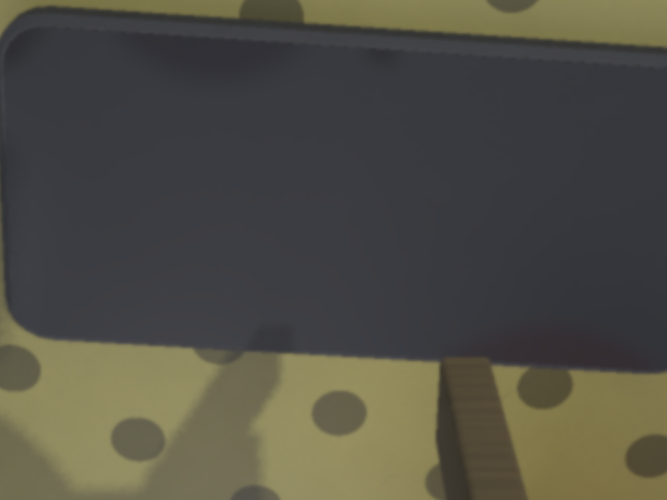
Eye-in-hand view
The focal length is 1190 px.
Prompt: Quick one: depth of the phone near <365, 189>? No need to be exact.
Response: 9 inches or so.

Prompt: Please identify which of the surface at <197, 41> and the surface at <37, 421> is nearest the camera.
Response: Going with the surface at <197, 41>.

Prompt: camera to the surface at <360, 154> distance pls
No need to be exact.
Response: Depth: 9 inches.

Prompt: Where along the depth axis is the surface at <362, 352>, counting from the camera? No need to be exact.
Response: Maybe 10 inches.

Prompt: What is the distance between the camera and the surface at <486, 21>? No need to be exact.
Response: 9 inches, roughly.

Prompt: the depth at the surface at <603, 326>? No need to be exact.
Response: 10 inches or so.

